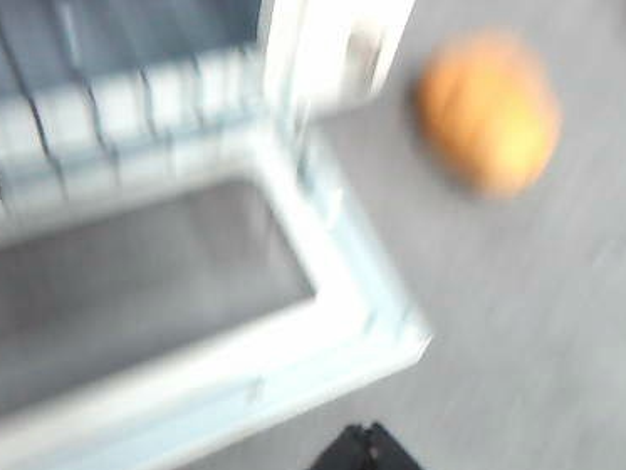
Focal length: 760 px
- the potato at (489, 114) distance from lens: 16.6 in.
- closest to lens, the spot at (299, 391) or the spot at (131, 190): The spot at (299, 391).
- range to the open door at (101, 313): 15.2 in.
